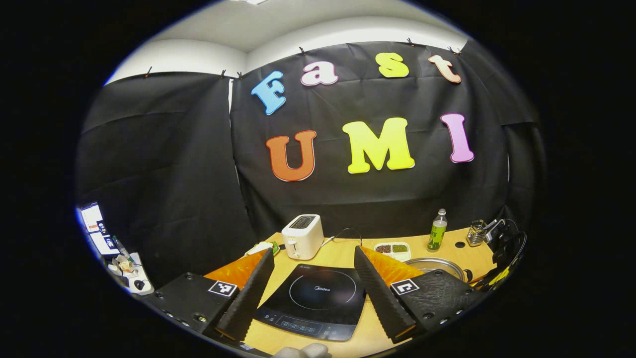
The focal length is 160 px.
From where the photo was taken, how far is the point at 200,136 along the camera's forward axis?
71.3 centimetres

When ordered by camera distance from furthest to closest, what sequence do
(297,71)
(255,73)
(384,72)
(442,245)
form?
(255,73), (297,71), (384,72), (442,245)

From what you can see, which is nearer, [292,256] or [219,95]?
[292,256]

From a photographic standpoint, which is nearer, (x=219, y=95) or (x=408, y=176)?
(x=408, y=176)

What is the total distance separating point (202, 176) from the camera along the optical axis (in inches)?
28.34

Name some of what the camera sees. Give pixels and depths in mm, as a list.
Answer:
- table [343,255]: 583 mm
- toaster [302,235]: 550 mm
- small tray [392,248]: 537 mm
- bottle [437,231]: 420 mm
- cooktop [318,298]: 317 mm

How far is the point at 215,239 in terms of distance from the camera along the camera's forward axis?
0.723 m

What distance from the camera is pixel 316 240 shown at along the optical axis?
2.077ft

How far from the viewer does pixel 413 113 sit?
0.619 m

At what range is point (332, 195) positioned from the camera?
797 millimetres

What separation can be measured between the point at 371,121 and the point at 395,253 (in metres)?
0.675

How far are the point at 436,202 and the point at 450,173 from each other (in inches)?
7.41

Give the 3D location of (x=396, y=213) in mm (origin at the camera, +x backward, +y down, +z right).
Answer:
(-717, 179, 400)

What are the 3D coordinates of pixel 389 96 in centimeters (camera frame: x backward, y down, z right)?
(-63.9, -49.1, 36.8)

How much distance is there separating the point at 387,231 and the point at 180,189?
1.120 meters

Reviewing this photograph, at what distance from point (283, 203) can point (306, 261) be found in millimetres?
408

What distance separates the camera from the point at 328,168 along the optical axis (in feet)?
2.566

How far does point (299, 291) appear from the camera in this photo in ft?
1.150
